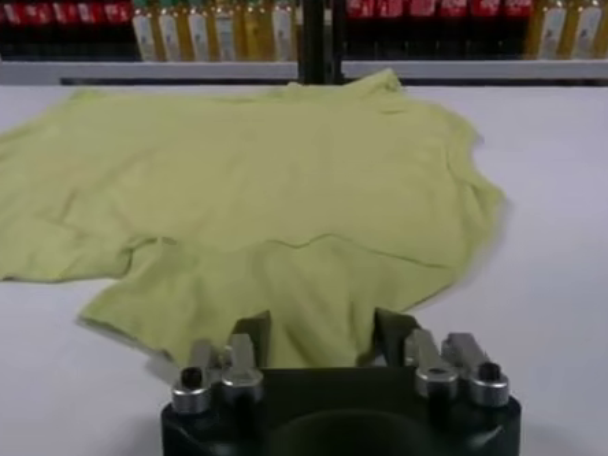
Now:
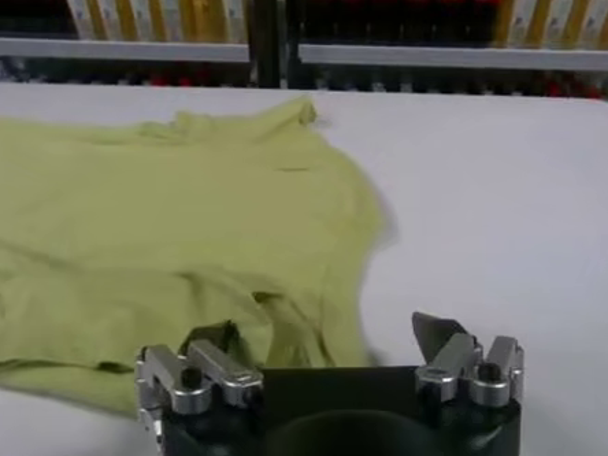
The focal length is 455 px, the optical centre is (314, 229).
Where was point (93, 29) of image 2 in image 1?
[155, 52]
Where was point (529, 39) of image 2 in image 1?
[560, 50]
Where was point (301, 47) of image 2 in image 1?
[344, 63]
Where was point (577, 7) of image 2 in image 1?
[605, 19]
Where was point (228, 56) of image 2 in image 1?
[276, 73]
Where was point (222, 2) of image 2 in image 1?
[272, 24]
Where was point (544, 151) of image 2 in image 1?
[583, 125]
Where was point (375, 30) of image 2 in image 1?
[413, 47]
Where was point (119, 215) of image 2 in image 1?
[220, 171]
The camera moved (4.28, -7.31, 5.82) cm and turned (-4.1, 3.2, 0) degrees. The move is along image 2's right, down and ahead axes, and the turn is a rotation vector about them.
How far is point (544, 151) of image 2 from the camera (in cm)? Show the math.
Same point in image 1: (583, 125)
Lens distortion: small
Corrected for the turn = (583, 125) rotated by (4.1, -3.2, 0) degrees = (554, 94)
Disparity in y = 94 - 151 = -57 px
Pixels from centre = 94 - 229 = -135 px
Depth = (focal length * move down - pixels from centre * move ahead) / disparity = (455 * (-7.31) - (-135) * 5.82) / (-57) = (-3326.05 - (-785.7)) / (-57) = -2540.35 / (-57) = 44.6 cm
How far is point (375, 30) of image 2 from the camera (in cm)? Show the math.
Same point in image 1: (413, 47)
Lens distortion: small
Corrected for the turn = (413, 47) rotated by (4.1, -3.2, 0) degrees = (389, 10)
Disparity in y = 10 - 30 = -20 px
Pixels from centre = 10 - 229 = -219 px
Depth = (focal length * move down - pixels from centre * move ahead) / disparity = (455 * (-7.31) - (-219) * 5.82) / (-20) = (-3326.05 - (-1274.58)) / (-20) = -2051.47 / (-20) = 102.6 cm
